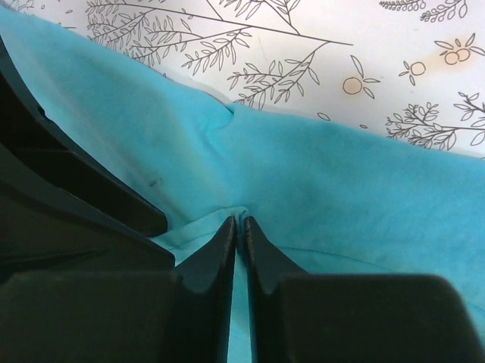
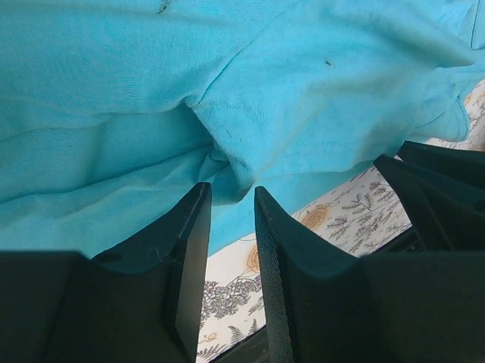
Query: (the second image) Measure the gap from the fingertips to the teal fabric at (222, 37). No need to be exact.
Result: My estimate: 6 centimeters.
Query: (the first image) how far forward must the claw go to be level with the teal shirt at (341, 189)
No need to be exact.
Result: The teal shirt at (341, 189): 1 centimeter.
